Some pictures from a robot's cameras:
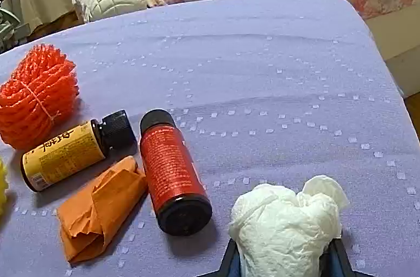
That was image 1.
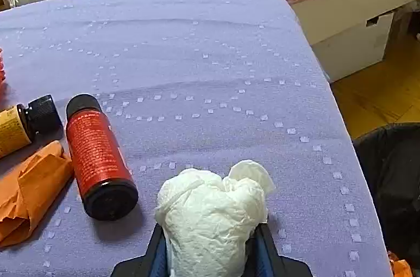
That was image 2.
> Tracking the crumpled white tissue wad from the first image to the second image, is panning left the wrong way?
No
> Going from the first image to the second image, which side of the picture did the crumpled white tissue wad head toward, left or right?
Left
